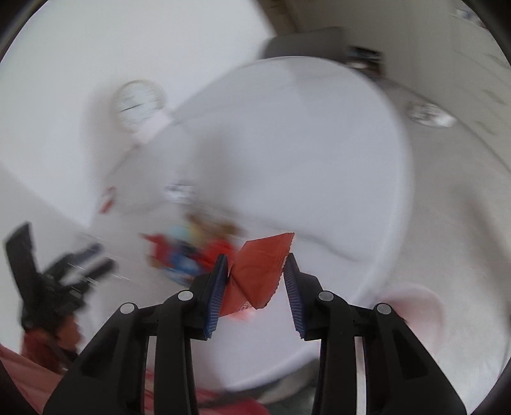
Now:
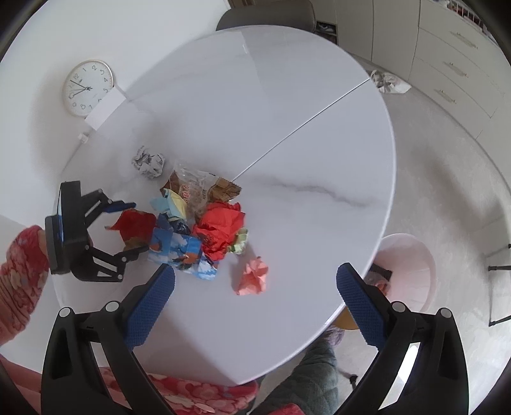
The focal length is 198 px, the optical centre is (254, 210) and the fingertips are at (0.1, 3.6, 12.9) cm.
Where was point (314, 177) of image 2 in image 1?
[315, 227]
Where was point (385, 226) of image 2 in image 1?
[373, 278]
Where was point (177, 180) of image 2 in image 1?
[199, 218]
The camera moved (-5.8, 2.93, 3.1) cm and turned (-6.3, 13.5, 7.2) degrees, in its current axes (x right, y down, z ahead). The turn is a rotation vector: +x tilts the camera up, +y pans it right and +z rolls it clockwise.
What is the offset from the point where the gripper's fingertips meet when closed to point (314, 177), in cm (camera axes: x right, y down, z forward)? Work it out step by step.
Match in image 1: (315, 227)
Lens distortion: small
Without the rotation = (315, 227) rotated by (6.3, -13.5, -7.2) degrees = (267, 200)
Shift in x = 267 − 314 = -47 px
Pixels from centre = 267 − 254 = 13 px
Depth = (focal length × move right − pixels from centre × move ahead) ÷ shift = (198 × (-5.8) − 13 × 3.1) ÷ (-47) = (-1148.4 − 40.3) ÷ (-47) = -1188.7 ÷ (-47) = 25.3 cm
Right of the camera ≈ 7.9 cm
Down from the camera ≈ -4.3 cm
From the fingertips = (right, down, depth) − fingertips = (7.9, -4.3, 25.3) − (0.1, 3.6, 12.9) = (7.8, -7.9, 12.4) cm
Between the fingers? no
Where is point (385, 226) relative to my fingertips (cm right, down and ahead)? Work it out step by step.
Match in image 1: (373, 278)
Lens distortion: large, but it has little effect on this depth
Without the rotation = (373, 278) rotated by (6.3, -13.5, -7.2) degrees = (320, 238)
Shift in x = 320 − 385 = -65 px
Pixels from centre = 320 − 254 = 66 px
Depth = (focal length × move right − pixels from centre × move ahead) ÷ shift = (198 × (-5.8) − 66 × 3.1) ÷ (-65) = (-1148.4 − 204.6) ÷ (-65) = -1353 ÷ (-65) = 20.8 cm
Right of the camera ≈ 16.4 cm
Down from the camera ≈ 2.0 cm
From the fingertips = (right, down, depth) − fingertips = (16.4, 2.0, 20.8) − (0.1, 3.6, 12.9) = (16.3, -1.6, 7.9) cm
Between the fingers? no
